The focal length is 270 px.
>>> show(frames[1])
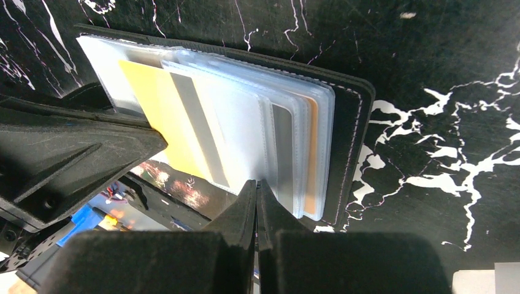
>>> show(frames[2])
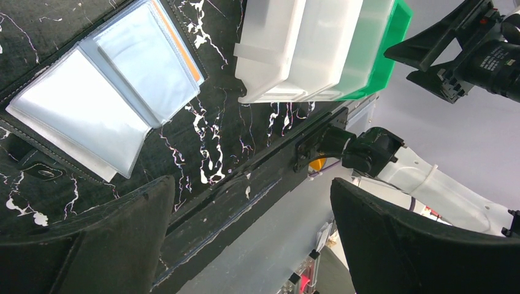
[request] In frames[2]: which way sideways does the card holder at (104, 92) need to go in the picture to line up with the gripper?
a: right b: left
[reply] a
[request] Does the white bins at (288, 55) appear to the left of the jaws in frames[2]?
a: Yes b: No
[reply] b
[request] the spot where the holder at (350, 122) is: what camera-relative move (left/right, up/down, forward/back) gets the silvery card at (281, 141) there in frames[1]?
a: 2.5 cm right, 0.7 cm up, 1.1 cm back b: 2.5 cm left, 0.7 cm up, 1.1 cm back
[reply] a
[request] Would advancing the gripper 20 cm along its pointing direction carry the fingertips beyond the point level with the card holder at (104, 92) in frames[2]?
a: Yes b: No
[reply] a
